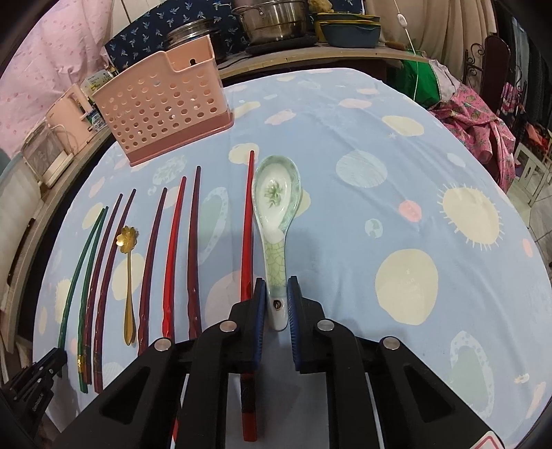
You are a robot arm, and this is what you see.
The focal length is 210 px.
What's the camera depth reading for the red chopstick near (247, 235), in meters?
0.152 m
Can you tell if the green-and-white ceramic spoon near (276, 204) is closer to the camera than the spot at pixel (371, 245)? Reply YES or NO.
NO
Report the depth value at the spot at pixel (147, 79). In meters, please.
0.180 m
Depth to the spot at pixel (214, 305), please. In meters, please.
0.127 m
